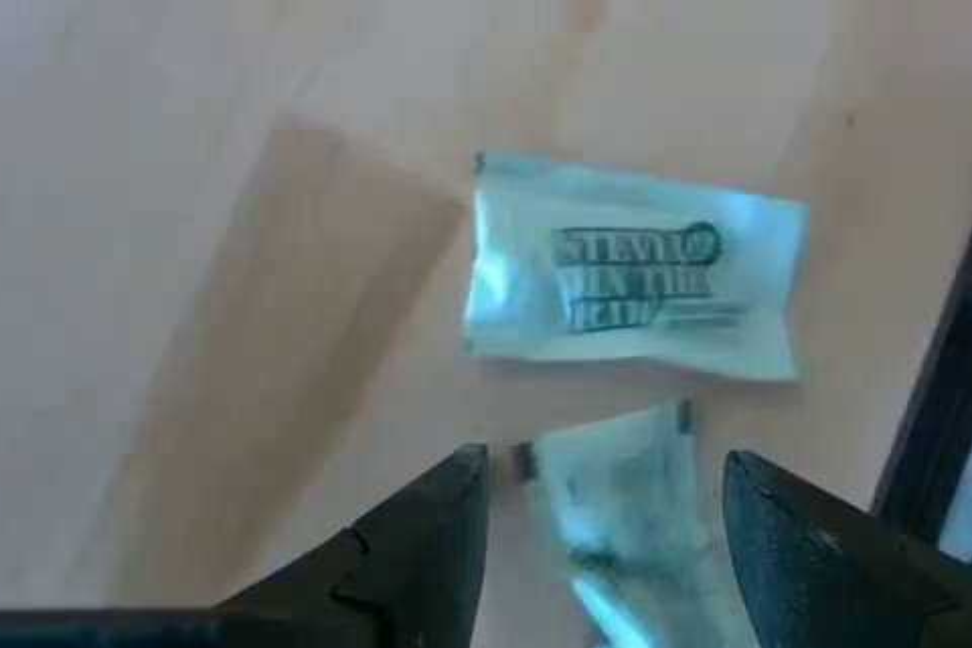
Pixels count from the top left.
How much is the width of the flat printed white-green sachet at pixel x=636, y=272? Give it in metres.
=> 0.032 metres.
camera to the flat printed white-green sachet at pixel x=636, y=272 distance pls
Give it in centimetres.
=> 11.4 centimetres.
